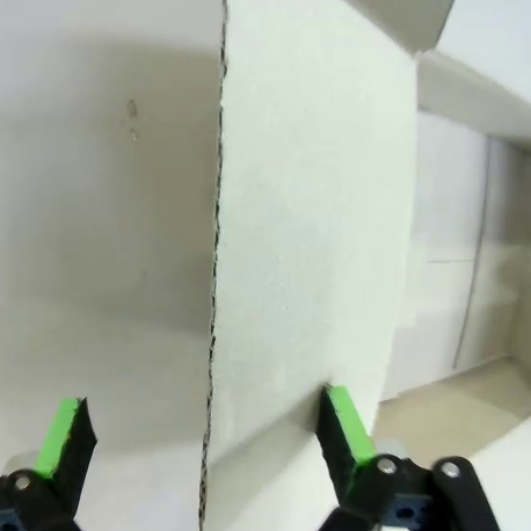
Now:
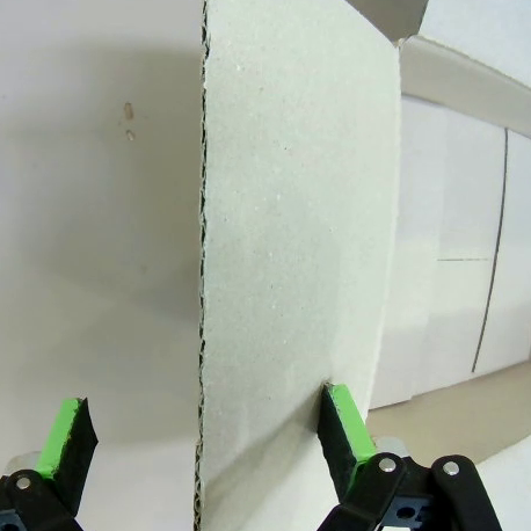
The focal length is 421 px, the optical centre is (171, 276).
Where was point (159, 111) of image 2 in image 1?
[164, 110]
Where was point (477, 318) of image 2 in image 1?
[459, 317]
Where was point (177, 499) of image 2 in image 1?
[174, 503]
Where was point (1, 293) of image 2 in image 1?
out of view
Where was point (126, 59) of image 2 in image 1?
[132, 55]
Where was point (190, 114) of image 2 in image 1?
[196, 114]
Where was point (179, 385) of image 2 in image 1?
[178, 390]
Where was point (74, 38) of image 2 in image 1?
[78, 30]
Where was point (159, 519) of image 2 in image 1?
[156, 524]
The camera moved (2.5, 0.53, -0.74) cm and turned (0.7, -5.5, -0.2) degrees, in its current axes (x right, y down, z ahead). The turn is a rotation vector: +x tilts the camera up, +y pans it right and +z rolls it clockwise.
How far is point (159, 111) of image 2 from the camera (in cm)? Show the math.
Match in image 1: (164, 110)
Lens distortion: too large to triangulate
Depth ≈ 22.9 cm
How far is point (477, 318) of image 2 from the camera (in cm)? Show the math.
Match in image 1: (459, 317)
Lens distortion: too large to triangulate
Depth ≈ 31.8 cm
